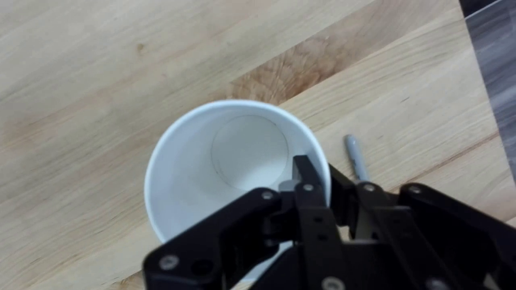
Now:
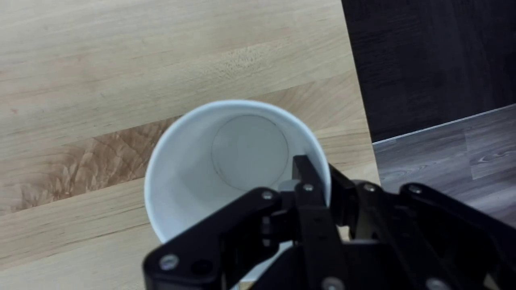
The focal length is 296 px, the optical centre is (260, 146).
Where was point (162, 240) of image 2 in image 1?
moved
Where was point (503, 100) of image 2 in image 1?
out of view
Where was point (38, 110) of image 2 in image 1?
[182, 70]
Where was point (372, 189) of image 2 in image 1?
on the gripper
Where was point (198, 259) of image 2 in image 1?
on the gripper
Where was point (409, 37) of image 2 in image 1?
out of view
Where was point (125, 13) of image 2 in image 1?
out of view
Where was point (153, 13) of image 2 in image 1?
out of view
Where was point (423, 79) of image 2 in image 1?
out of view
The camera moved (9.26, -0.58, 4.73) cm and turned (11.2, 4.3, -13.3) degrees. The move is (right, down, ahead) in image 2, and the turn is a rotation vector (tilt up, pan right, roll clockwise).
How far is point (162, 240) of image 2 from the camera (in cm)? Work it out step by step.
Same point in image 1: it moved, so can't triangulate
Depth ≈ 14.8 cm
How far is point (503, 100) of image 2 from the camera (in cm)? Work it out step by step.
Same point in image 1: out of view, so can't triangulate
Depth ≈ 125.7 cm
